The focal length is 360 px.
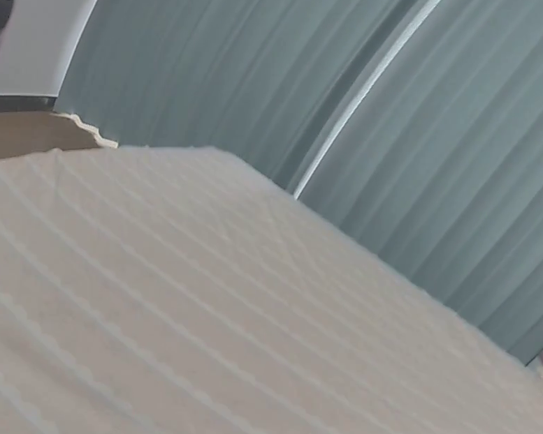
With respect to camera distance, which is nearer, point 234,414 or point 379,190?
point 234,414

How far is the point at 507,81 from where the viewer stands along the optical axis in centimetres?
128.0

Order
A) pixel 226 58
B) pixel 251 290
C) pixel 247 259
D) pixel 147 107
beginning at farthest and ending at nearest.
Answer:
pixel 147 107
pixel 226 58
pixel 247 259
pixel 251 290

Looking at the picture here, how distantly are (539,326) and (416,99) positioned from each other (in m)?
1.185

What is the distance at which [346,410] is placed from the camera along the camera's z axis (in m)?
0.489

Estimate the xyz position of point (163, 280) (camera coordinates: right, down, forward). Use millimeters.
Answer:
(-173, 93, 593)

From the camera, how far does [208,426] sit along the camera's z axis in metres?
0.379

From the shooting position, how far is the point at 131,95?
1.994m

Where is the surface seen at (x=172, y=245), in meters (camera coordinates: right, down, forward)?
(-0.182, 0.047, 0.693)

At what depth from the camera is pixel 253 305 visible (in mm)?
640

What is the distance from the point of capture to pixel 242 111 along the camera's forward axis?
68.96 inches

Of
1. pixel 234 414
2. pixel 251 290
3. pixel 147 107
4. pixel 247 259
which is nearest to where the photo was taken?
pixel 234 414

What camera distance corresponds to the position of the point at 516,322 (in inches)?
53.79

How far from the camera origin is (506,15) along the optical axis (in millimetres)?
1249

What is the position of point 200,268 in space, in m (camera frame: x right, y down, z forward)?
(-0.128, 0.088, 0.669)

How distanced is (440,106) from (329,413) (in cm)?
133.5

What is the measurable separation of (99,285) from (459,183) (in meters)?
1.366

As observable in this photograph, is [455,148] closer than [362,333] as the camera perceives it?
No

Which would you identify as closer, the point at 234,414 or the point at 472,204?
the point at 234,414

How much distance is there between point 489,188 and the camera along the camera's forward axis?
1355 millimetres

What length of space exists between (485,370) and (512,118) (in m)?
1.039

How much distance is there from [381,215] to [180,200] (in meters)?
0.961

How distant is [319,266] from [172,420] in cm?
61.1
